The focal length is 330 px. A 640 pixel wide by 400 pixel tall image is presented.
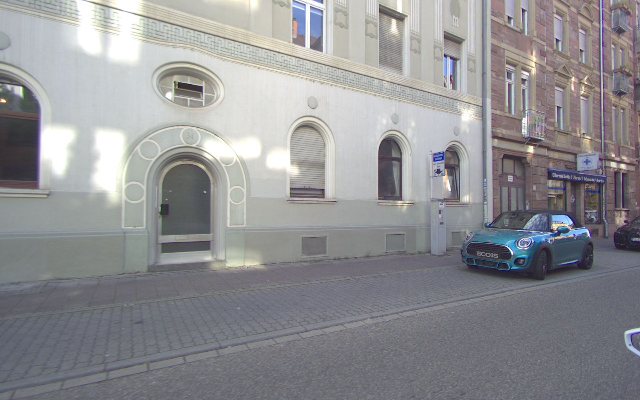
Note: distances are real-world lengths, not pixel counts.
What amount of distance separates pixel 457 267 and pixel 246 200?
523 centimetres

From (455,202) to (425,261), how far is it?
3.97 m

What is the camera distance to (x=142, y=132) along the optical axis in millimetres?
6721

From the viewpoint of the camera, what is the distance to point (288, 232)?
27.3ft

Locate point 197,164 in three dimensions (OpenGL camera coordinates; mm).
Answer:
(-2881, 839, -7541)

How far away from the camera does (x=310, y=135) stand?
9104 millimetres

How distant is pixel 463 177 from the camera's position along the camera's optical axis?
12127 mm

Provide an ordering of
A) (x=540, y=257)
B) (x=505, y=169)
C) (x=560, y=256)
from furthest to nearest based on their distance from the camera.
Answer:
(x=505, y=169), (x=560, y=256), (x=540, y=257)

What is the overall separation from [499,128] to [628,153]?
13.2 metres

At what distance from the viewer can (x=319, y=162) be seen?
30.2ft

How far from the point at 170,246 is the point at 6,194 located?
285 centimetres

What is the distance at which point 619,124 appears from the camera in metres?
19.4

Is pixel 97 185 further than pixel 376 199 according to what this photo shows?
No

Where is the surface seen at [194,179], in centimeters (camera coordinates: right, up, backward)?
(-295, 52, -756)

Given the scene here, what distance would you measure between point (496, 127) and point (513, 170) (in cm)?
262

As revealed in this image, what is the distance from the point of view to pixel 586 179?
1802 centimetres

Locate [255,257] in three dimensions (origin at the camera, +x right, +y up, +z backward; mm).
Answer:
(-1590, -1269, -7830)

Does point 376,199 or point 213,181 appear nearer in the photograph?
point 213,181

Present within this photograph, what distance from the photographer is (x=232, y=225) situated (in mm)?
7648

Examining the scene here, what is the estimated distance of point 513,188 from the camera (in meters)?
13.8

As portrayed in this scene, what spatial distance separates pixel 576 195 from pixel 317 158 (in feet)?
48.8

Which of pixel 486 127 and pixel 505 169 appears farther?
pixel 505 169

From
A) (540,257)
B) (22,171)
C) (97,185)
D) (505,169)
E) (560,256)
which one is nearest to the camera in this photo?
(97,185)
